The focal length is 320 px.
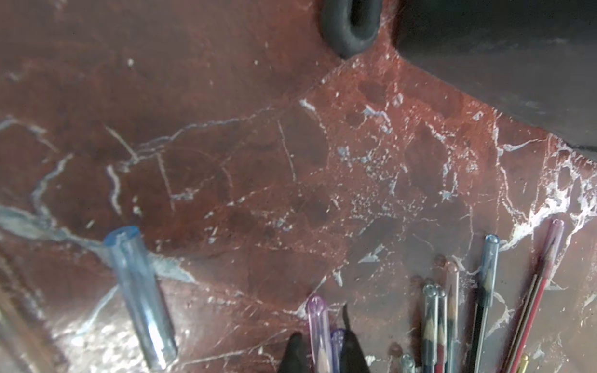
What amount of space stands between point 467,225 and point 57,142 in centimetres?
21.1

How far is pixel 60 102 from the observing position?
96mm

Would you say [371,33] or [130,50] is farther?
[371,33]

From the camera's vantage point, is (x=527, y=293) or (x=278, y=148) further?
(x=527, y=293)

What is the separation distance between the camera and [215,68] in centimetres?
11.3

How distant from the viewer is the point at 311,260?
15.0 centimetres

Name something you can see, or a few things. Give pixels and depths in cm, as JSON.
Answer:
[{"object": "marble counter", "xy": [211, 98], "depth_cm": 11.5}]

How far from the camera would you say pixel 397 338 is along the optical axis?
7.55 inches

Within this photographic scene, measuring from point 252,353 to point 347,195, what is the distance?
0.249ft

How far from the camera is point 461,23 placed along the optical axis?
11.0 centimetres

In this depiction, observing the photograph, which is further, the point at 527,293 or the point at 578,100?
the point at 527,293

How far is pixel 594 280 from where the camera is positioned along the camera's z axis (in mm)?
344

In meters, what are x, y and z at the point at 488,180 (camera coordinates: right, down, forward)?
(0.127, -0.004, 0.207)

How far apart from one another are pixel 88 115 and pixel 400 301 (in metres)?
0.170

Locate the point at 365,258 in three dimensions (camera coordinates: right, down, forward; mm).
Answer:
(35, 34, 166)

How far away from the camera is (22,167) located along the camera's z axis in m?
0.096

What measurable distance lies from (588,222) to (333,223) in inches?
12.39

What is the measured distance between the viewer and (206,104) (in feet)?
0.375
